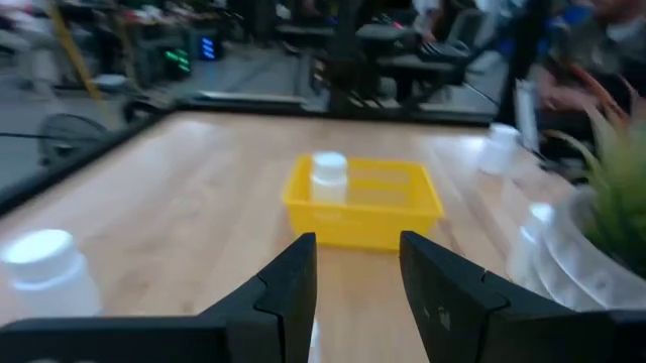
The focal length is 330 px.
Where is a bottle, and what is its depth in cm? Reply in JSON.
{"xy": [328, 175], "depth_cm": 34.0}
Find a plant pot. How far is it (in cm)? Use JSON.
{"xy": [588, 282], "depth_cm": 15.0}
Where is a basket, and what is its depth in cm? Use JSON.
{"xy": [380, 217], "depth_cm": 31.0}
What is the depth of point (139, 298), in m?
0.273
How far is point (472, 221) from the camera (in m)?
0.397
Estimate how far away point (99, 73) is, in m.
3.651
